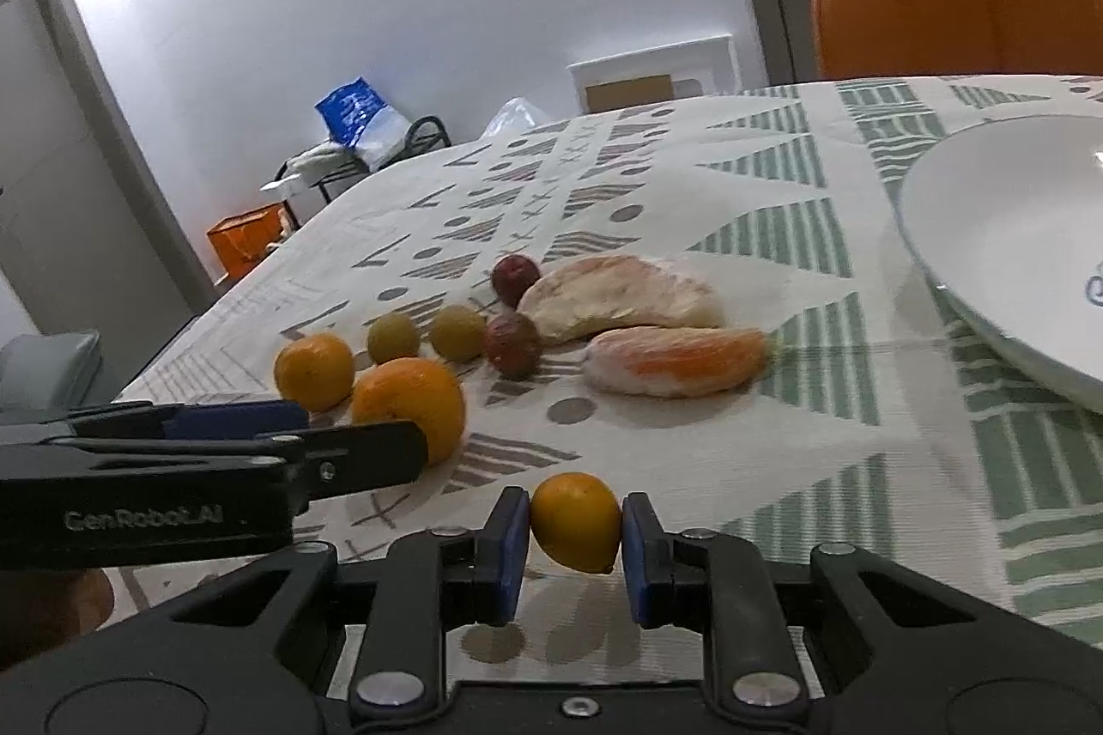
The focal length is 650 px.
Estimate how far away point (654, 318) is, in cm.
26.0
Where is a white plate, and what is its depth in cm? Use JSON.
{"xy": [1087, 242], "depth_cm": 20.7}
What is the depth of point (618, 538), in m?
0.13
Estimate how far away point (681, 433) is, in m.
0.22
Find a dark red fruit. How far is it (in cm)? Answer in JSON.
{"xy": [516, 274], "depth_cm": 30.2}
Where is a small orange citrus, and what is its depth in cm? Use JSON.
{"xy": [572, 513], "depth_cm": 12.5}
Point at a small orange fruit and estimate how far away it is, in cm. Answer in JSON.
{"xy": [421, 390], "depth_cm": 22.4}
